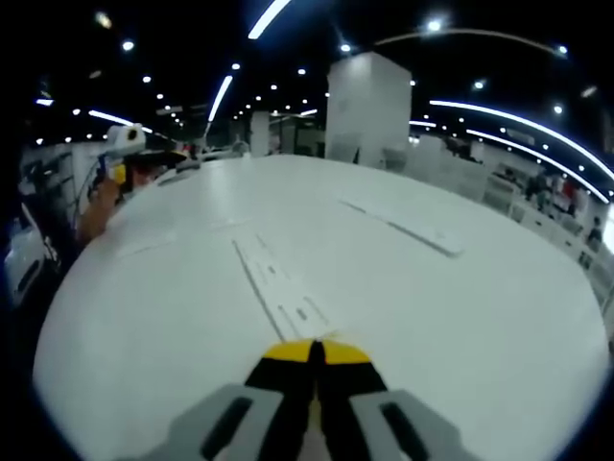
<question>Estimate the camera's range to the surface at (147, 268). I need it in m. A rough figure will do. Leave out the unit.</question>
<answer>0.18</answer>
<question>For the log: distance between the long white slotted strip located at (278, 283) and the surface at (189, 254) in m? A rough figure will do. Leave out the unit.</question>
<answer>0.13</answer>
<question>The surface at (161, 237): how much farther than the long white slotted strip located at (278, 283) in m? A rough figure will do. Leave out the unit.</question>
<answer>0.07</answer>
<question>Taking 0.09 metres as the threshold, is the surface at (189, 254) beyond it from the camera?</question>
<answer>Yep.</answer>
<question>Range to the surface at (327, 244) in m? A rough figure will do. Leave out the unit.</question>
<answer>0.24</answer>
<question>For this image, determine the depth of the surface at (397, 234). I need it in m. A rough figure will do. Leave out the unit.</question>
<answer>0.27</answer>
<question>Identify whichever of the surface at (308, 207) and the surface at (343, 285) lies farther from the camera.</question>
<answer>surface at (308, 207)</answer>
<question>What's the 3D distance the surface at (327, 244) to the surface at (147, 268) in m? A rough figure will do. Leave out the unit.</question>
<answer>0.23</answer>
